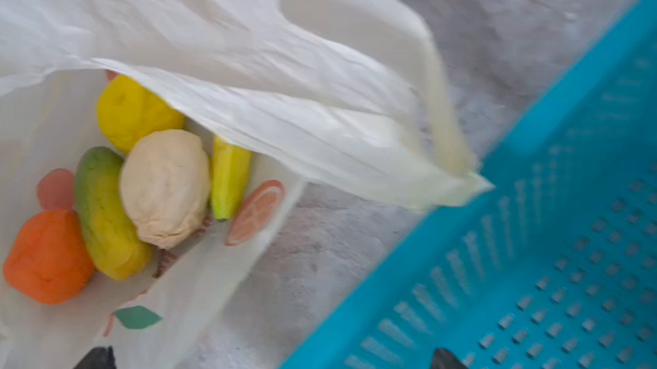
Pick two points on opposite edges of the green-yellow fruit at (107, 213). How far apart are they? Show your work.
Real size ≈ 10.1 cm
Edges: (86, 152), (129, 276)
Size in the image = √((129 - 86)² + (276 - 152)²) = 131 px
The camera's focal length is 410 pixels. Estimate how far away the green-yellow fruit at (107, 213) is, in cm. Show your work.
Depth = focal length · real size / size in the image = 410 · 10.1 / 131 = 31.6 cm
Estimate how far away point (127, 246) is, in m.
0.305
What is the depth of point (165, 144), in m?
0.304
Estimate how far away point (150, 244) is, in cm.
31.7
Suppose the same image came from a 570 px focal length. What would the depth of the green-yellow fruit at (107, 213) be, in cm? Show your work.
Depth = focal length · real size / size in the image = 570 · 10.1 / 131 = 43.9 cm
